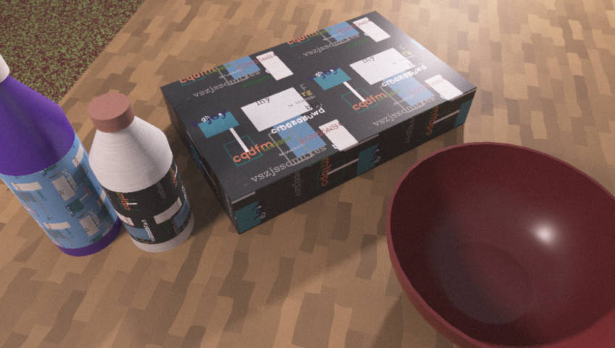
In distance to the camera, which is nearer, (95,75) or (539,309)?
(539,309)

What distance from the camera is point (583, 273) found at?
0.39 metres

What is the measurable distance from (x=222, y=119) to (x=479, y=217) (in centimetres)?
27.5

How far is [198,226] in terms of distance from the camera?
456mm

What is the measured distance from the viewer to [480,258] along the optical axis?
1.397ft

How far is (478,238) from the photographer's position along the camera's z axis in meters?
0.44

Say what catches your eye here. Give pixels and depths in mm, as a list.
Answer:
- bottle [138,175]: 355 mm
- box [312,114]: 477 mm
- bowl [505,248]: 432 mm

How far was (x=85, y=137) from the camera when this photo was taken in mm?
538

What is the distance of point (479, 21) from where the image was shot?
2.256 ft

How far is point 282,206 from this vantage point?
0.46m

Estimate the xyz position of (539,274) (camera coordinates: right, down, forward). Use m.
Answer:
(0.209, 0.090, 0.412)

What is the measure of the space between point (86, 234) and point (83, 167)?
70 mm

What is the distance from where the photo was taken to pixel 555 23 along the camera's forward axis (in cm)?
68.2

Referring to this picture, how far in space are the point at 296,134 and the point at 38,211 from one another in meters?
0.24

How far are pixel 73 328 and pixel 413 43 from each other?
1.542ft

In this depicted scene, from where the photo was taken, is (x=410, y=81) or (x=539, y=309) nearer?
(x=539, y=309)

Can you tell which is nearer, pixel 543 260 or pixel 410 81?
pixel 543 260

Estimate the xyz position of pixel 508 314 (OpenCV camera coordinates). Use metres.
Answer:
(0.172, 0.120, 0.391)
